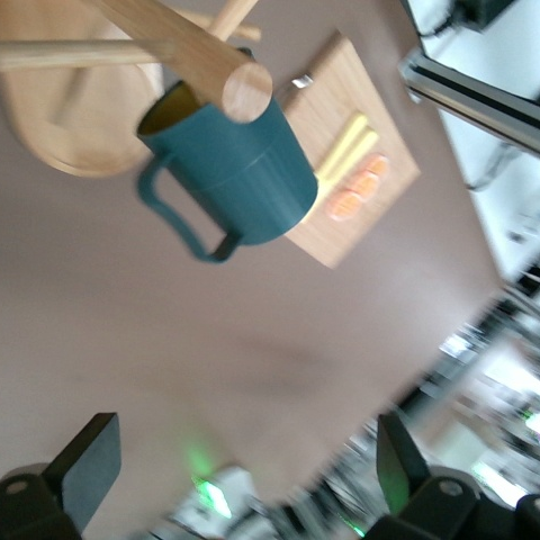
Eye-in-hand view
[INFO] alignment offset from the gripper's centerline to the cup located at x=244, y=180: left: 0.3 in, up: 4.2 in
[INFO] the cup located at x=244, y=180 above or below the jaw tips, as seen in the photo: above
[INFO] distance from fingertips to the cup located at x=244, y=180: 5.2 in
